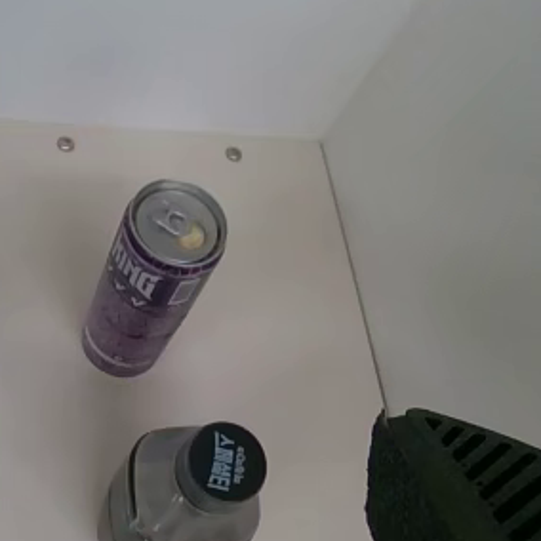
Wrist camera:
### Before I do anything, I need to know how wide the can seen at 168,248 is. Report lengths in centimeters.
Around 5.3 centimeters

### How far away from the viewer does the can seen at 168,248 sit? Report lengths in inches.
Around 15.5 inches

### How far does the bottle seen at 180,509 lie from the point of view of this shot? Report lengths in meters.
Around 0.356 meters

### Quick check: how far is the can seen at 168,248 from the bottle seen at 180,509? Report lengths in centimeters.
Around 13.6 centimeters

